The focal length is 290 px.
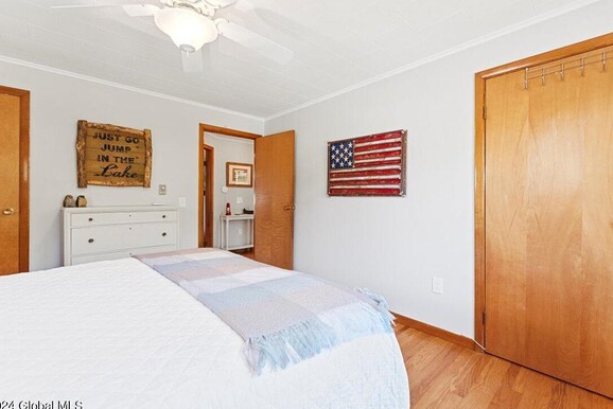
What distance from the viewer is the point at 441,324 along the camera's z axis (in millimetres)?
2281

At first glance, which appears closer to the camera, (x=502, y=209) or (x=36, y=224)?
(x=502, y=209)

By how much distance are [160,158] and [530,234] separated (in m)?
3.53

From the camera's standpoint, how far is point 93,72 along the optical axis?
2771mm

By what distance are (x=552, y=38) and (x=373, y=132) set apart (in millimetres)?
1394

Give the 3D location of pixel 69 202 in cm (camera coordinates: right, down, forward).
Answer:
(-221, -2, 280)

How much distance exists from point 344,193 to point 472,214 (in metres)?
1.28

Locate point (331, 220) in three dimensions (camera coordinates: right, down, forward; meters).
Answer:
(0.28, 0.18, 3.24)

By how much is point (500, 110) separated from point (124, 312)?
2408 mm

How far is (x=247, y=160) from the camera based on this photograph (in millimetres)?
5944

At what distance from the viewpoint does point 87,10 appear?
181cm

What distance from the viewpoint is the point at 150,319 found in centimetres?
99

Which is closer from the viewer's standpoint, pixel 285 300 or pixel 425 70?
pixel 285 300

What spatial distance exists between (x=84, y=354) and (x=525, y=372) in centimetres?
234

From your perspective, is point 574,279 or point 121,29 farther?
point 121,29

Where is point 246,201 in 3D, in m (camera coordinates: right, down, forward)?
(-1.22, -0.06, 6.02)

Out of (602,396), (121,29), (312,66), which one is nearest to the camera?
(602,396)

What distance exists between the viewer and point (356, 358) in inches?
39.0

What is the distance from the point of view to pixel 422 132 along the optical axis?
7.83ft

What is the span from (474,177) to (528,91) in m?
0.63

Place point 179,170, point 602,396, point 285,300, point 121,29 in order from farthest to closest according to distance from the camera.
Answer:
1. point 179,170
2. point 121,29
3. point 602,396
4. point 285,300

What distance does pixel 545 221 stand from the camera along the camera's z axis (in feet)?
5.86

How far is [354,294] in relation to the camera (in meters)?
1.25
